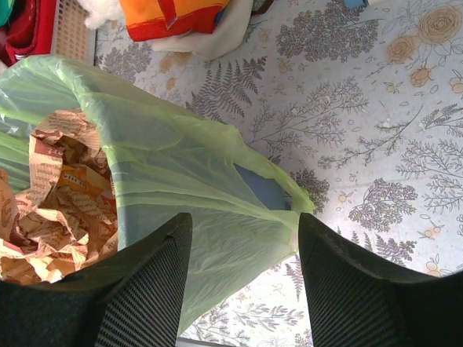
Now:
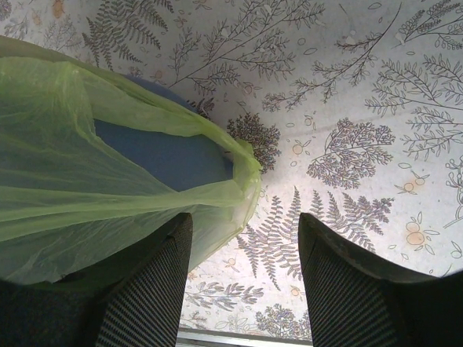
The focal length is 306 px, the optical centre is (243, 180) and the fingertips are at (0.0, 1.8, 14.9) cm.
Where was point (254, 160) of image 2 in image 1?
[309, 201]
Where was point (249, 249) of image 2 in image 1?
[296, 276]
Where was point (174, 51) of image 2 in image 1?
[254, 120]
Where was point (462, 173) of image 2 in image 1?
out of view
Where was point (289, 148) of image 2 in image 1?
[336, 197]
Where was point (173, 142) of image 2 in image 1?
[257, 180]
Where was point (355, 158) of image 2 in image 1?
[387, 208]
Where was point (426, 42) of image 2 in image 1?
[440, 130]
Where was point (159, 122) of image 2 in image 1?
[256, 164]
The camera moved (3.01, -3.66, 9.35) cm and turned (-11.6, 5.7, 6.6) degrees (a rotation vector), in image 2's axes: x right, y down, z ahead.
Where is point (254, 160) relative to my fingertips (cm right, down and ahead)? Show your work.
In image 1: (309, 201)
Lens distortion: small
Without the rotation = (309, 201) rotated by (11.6, -5.7, -6.6) degrees = (277, 133)
Shift in y = 133 - 160 = -27 px
Pixels from centre = 133 - 180 = -47 px
Depth = (focal length * move down - pixels from centre * move ahead) / shift = (306 * (-3.66) - (-47) * 9.35) / (-27) = (-1119.96 - (-439.45)) / (-27) = -680.51 / (-27) = 25.2 cm
Right of the camera = (x - centre x) * depth / focal length = (254 - 243) * 25.2 / 306 = 0.9 cm
Down from the camera = (y - centre y) * depth / focal length = (160 - 180) * 25.2 / 306 = -1.6 cm
Offset = (right, down, depth) - fingertips = (0.9, -1.6, 25.2) - (0.0, 1.8, 14.9) = (0.9, -3.4, 10.3) cm
Is that point where the fingertips would close? no
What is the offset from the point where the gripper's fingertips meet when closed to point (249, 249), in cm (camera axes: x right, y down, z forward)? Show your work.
In image 1: (296, 276)
Lens distortion: small
Without the rotation = (296, 276) rotated by (11.6, -5.7, -6.6) degrees = (270, 206)
Shift in y = 206 - 249 = -43 px
Pixels from centre = 206 - 180 = 26 px
Depth = (focal length * move down - pixels from centre * move ahead) / shift = (306 * (-3.66) - 26 * 9.35) / (-43) = (-1119.96 - 243.1) / (-43) = -1363.06 / (-43) = 31.7 cm
Right of the camera = (x - centre x) * depth / focal length = (249 - 243) * 31.7 / 306 = 0.6 cm
Down from the camera = (y - centre y) * depth / focal length = (249 - 180) * 31.7 / 306 = 7.1 cm
Offset = (right, down, depth) - fingertips = (0.6, 7.1, 31.7) - (0.0, 1.8, 14.9) = (0.6, 5.3, 16.8) cm
Is that point where the fingertips would close? no
